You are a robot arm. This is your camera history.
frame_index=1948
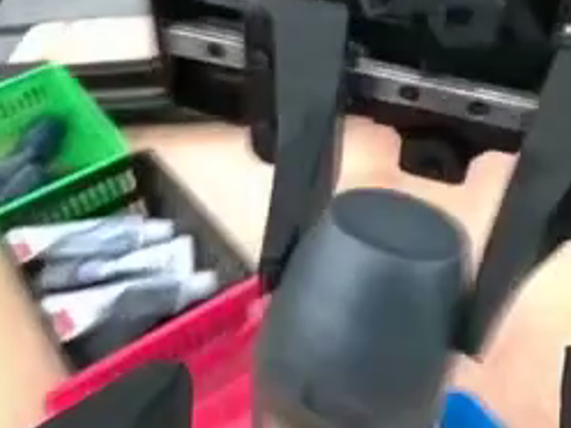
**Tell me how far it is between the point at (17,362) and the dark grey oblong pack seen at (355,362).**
13.9 in

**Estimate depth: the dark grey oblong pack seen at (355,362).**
5.5 in

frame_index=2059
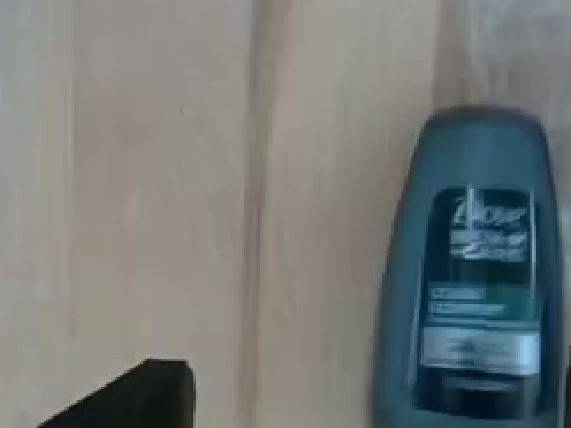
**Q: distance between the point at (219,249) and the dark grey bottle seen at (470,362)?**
2.8 in

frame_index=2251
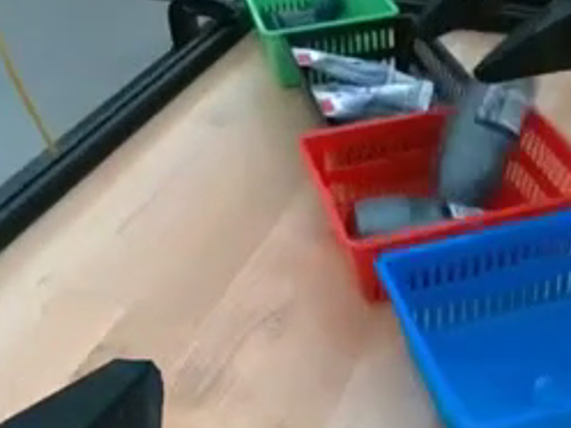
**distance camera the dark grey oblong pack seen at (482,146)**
17.1 in

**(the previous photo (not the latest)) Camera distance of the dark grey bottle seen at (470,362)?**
6.3 in

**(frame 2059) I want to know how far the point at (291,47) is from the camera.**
7.3 in

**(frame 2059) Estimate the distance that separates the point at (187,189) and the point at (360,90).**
2.0 in

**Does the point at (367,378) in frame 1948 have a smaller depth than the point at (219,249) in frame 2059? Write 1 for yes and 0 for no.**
1

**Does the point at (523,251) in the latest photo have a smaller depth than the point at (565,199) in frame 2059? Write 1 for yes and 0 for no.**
0

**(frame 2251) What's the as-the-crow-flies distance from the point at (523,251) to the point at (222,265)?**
6.9 in

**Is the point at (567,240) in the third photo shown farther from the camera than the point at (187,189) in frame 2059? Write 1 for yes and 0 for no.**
1

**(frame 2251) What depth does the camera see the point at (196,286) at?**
17.3 in

